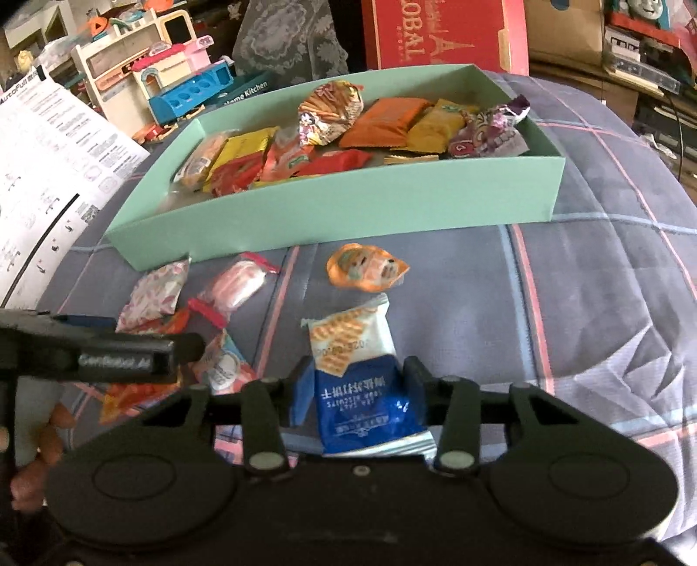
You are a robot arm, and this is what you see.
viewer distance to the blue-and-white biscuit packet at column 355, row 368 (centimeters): 14
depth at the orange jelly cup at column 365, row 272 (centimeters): 19
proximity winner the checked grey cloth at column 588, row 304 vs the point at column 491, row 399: point at column 491, row 399
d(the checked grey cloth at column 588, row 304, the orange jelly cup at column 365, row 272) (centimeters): 14
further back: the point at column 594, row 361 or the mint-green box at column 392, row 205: mint-green box at column 392, row 205
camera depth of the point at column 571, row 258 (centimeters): 19
